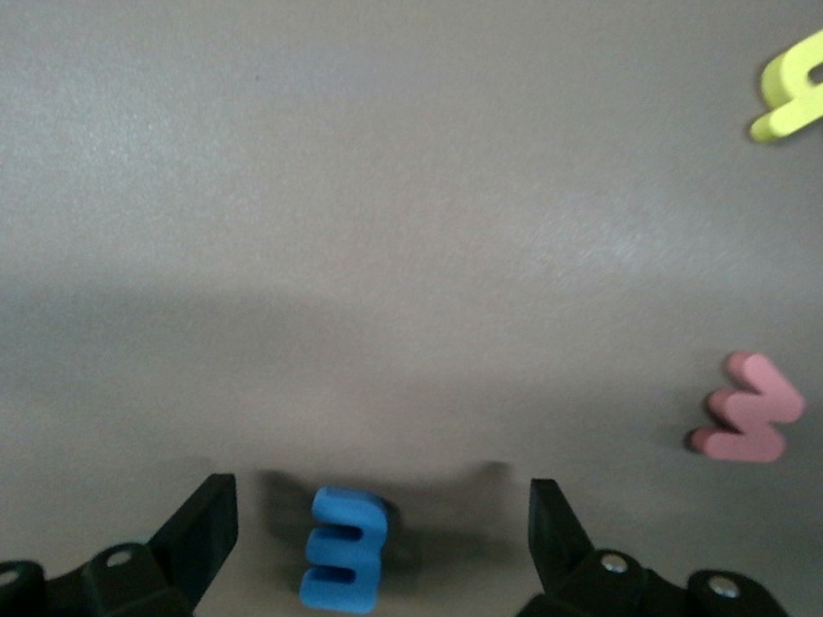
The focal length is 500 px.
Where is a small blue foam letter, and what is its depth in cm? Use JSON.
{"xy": [343, 549], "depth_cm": 15.3}
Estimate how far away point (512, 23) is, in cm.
15.5
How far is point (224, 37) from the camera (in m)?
0.15
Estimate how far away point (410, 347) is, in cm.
15.9
